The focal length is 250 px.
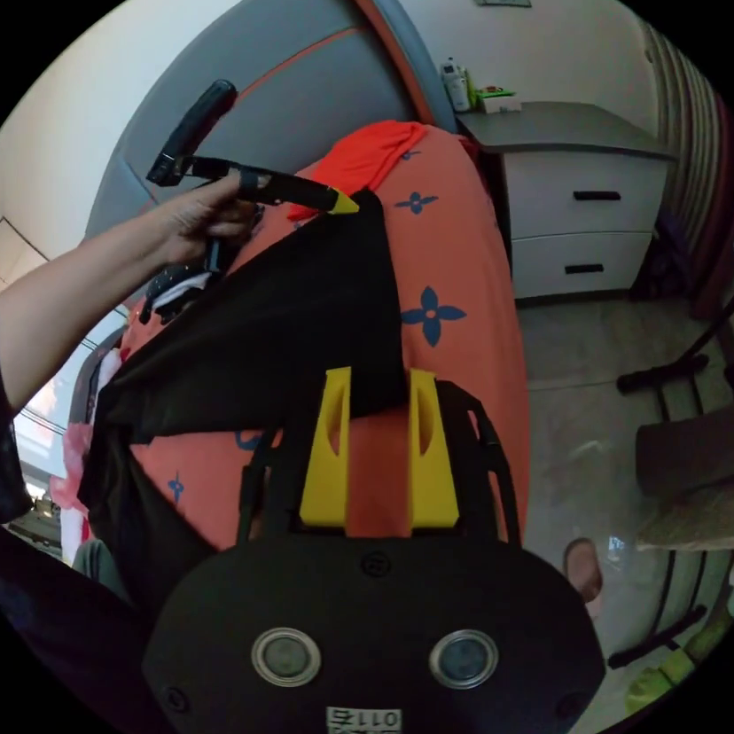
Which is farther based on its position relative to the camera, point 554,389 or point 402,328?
point 554,389

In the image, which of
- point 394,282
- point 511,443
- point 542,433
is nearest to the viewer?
point 511,443

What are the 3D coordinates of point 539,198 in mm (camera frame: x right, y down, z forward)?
(379, -374, 395)

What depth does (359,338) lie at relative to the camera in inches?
7.84

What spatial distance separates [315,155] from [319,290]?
0.58 m

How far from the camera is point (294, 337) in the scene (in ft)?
0.75

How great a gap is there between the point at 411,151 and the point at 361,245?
0.28 meters

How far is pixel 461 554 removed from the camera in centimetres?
4.4

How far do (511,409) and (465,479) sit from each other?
0.401 ft

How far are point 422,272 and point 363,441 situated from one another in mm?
156

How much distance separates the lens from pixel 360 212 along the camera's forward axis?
0.875ft

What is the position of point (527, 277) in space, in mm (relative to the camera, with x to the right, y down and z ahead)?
(463, -262, 607)

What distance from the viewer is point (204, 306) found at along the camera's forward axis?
349 millimetres

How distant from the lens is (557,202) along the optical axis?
0.39 m

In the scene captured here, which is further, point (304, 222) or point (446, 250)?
point (304, 222)

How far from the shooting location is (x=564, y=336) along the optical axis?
659 mm

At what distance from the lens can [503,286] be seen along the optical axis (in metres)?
0.22

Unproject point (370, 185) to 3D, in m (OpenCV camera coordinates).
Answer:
(0.005, -0.271, 0.316)

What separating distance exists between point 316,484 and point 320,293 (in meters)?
0.21

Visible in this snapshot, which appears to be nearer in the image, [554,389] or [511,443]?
[511,443]

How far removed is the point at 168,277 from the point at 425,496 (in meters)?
0.62

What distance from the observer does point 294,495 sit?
63mm

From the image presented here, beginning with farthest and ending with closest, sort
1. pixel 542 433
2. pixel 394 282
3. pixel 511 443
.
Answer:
pixel 542 433
pixel 394 282
pixel 511 443
